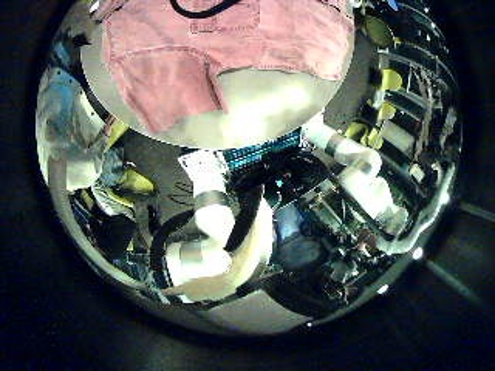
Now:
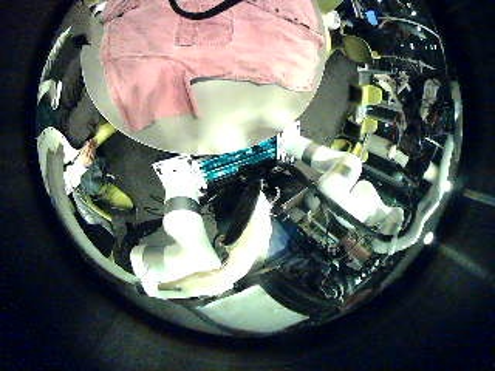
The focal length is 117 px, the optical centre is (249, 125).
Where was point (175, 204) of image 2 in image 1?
[205, 200]
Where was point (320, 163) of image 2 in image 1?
[343, 156]
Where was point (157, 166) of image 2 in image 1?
[182, 159]
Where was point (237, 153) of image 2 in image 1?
[261, 143]
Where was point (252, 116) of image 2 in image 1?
[281, 108]
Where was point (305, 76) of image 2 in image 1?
[335, 64]
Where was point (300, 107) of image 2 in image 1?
[328, 96]
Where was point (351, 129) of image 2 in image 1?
[369, 113]
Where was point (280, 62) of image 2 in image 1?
[312, 49]
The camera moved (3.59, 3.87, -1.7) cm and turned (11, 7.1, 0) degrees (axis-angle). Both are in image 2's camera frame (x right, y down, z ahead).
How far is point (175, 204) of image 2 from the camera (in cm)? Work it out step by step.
Same point in image 1: (205, 200)
Lens distortion: too large to triangulate
Depth ≈ 19.4 cm
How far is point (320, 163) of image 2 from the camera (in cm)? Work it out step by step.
Same point in image 1: (343, 156)
Lens distortion: too large to triangulate
Depth ≈ 33.2 cm
